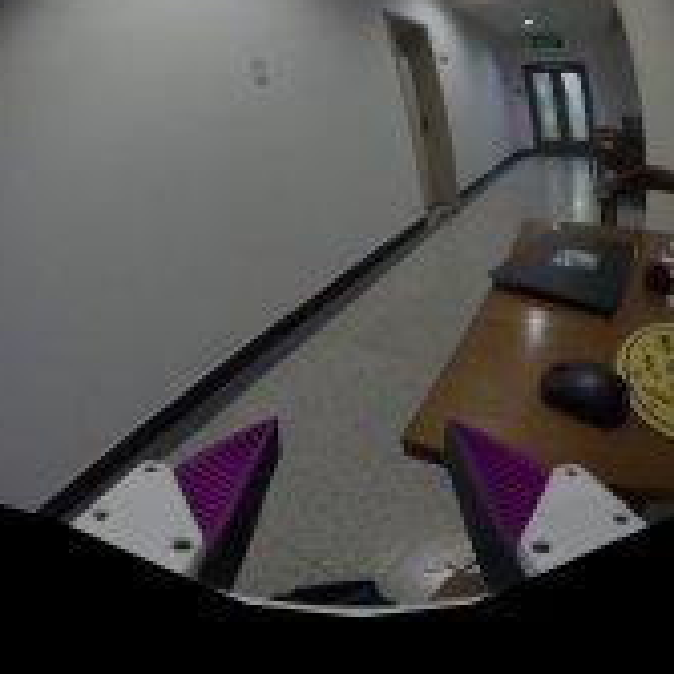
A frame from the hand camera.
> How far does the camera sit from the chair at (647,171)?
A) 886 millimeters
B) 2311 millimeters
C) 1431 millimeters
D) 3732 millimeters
A)
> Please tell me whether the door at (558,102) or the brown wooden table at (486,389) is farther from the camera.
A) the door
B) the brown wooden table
A)
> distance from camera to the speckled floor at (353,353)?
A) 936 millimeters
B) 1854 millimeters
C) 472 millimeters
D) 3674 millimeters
B)
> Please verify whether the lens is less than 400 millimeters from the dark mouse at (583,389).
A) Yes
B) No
A)
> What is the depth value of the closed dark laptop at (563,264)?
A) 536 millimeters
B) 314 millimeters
A)
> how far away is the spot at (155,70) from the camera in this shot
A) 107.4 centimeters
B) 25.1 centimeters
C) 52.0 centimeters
A)
